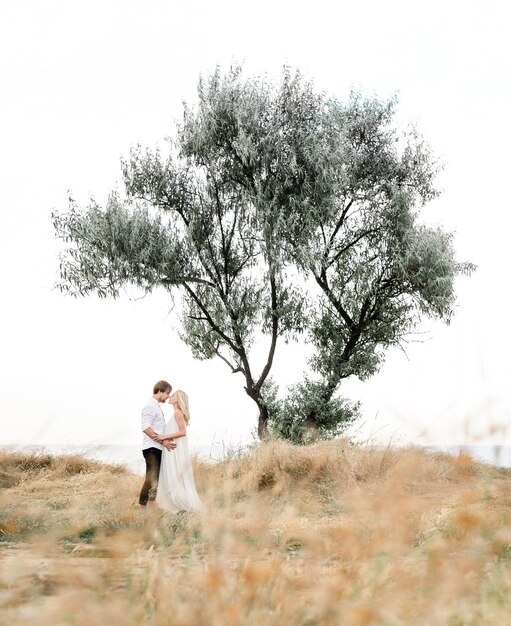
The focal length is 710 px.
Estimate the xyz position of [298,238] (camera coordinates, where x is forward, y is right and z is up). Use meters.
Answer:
(19.17, 1.16, 2.01)

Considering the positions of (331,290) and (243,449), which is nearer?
(243,449)

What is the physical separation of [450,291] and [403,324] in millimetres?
1683

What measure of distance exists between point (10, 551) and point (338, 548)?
17.8 feet

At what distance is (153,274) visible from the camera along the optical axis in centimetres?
1975

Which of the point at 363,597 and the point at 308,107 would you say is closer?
the point at 363,597

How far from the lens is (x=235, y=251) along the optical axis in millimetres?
20391

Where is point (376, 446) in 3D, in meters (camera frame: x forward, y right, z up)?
(14.85, 2.53, -2.79)

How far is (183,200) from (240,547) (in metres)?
18.7

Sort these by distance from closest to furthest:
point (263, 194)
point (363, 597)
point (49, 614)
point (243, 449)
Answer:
point (49, 614) < point (363, 597) < point (243, 449) < point (263, 194)

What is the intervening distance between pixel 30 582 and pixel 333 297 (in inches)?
674

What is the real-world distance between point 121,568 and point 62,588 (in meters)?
0.33

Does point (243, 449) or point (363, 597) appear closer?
point (363, 597)

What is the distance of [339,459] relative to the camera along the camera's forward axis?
14.3 meters

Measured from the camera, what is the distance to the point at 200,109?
1997 centimetres

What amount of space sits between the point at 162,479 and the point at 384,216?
12.1m

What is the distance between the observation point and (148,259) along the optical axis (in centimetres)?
1959

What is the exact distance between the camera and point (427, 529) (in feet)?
23.5

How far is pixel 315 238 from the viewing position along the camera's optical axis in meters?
19.5

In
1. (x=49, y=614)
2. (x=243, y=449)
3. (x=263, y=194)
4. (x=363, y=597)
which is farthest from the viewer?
(x=263, y=194)

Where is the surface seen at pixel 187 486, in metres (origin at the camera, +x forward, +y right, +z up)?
(10.80, -1.03, -2.64)

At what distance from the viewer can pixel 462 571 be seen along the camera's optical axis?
2258mm

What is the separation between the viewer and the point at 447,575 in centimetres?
234
